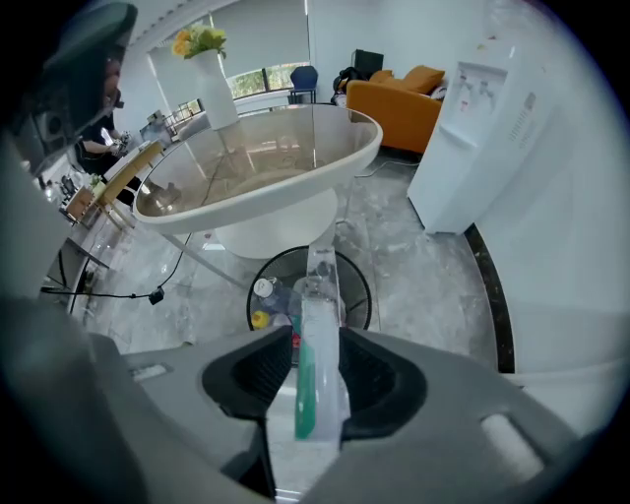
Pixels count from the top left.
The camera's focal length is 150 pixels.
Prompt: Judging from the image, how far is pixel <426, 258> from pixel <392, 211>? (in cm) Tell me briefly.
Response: Straight-line distance, pixel <426, 258> to pixel <392, 211>: 31.6 cm.

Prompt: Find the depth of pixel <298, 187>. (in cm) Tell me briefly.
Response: In camera coordinates, pixel <298, 187> has a depth of 14.7 cm.

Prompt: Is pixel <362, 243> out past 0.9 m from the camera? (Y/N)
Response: N

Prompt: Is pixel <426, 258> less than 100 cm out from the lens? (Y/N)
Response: Y

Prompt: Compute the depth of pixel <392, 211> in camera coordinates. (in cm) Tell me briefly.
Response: From the viewpoint of this photo, pixel <392, 211> is 76.2 cm away.

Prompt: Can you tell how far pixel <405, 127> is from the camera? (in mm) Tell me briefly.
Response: Pixel <405, 127> appears at a camera distance of 747 mm.

